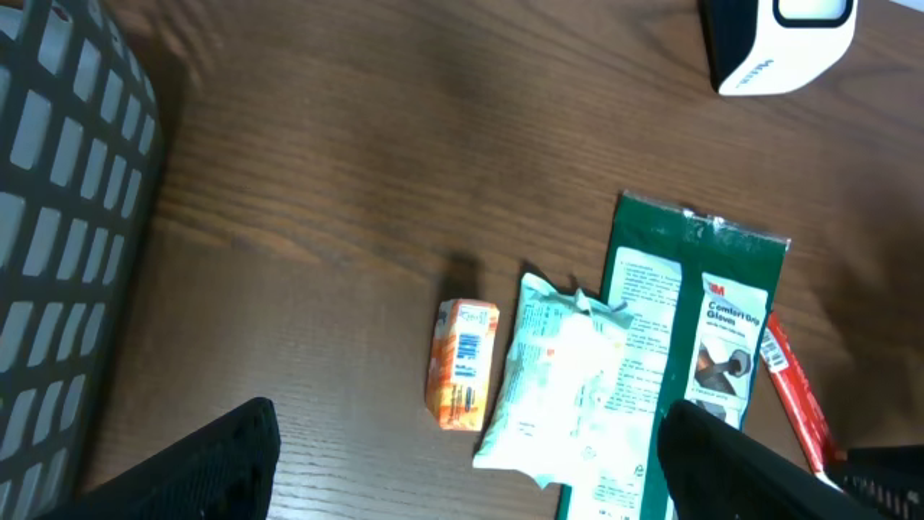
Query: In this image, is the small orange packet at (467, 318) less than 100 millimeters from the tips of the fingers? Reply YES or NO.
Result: NO.
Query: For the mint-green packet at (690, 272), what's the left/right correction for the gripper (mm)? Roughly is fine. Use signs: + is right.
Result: +171
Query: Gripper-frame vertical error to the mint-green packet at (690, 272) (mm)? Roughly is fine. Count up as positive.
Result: -91
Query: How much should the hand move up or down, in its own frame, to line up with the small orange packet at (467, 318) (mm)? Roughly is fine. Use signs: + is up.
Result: -79
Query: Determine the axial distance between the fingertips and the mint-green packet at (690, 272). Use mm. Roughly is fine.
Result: 244
